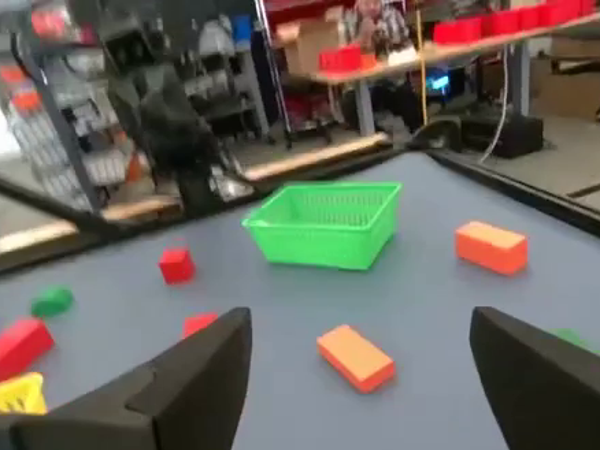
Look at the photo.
1. To stack the salmon block at x=360, y=361 on top of the red block at x=10, y=353, which way across the picture must the salmon block at x=360, y=361 be moved, right or left?
left
2. Counting the salmon block at x=360, y=361 and the red block at x=10, y=353, how many lie further right in the image than the red block at x=10, y=353: one or none?
one
